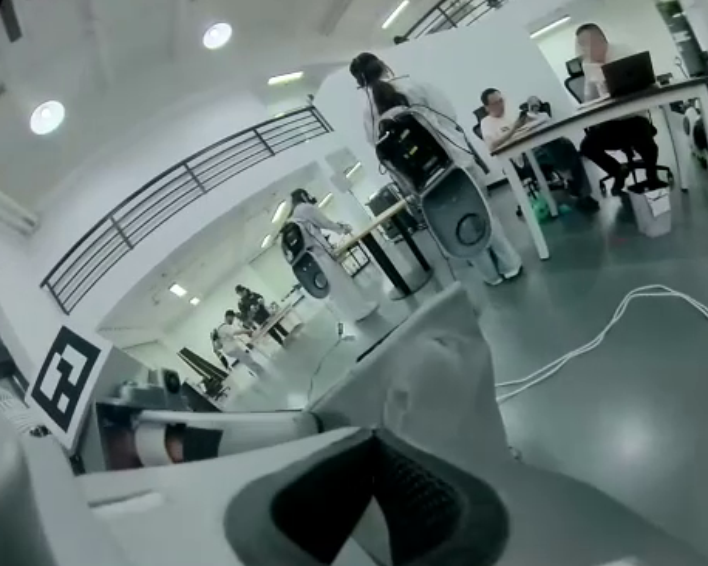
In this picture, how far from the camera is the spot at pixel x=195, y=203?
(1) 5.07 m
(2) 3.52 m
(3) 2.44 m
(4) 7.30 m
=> 2
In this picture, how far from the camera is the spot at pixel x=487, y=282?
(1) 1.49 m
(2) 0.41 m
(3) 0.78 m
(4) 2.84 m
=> 1
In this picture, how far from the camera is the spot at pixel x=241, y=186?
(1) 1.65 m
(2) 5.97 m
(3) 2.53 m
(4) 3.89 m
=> 4
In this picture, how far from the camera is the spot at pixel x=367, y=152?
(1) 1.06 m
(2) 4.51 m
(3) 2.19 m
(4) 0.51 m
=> 2
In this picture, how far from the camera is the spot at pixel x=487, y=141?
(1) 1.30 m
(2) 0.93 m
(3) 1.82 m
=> 3
